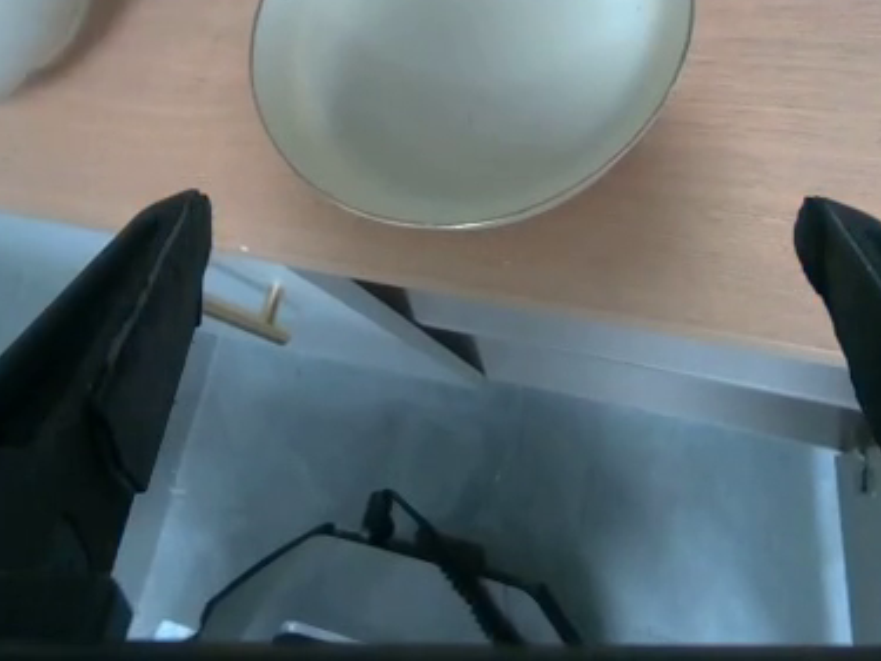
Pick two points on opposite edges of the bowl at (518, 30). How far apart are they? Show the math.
True size ≈ 14.7 cm
Opposite edges: (254, 30), (689, 30)
Size in pixels = 689 - 254 = 435 px
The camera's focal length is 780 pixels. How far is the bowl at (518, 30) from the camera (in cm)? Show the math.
Depth = focal length × true size / size in pixels = 780 × 14.7 / 435 = 26.4 cm
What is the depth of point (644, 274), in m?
0.236
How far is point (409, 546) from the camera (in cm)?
82.2
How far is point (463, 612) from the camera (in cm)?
74.0
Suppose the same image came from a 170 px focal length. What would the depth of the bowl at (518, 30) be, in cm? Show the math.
Depth = focal length × true size / size in pixels = 170 × 14.7 / 435 = 5.7 cm
